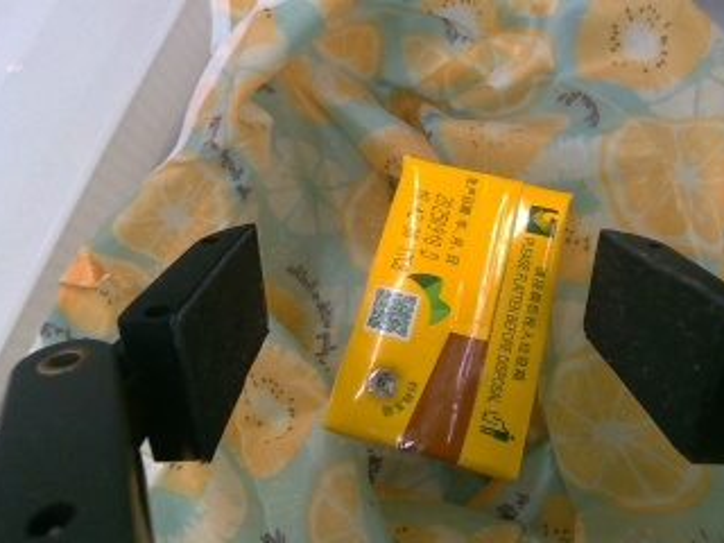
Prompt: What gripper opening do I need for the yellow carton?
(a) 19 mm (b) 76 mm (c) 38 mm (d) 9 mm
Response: c

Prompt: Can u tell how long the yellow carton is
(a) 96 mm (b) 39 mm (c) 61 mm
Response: c

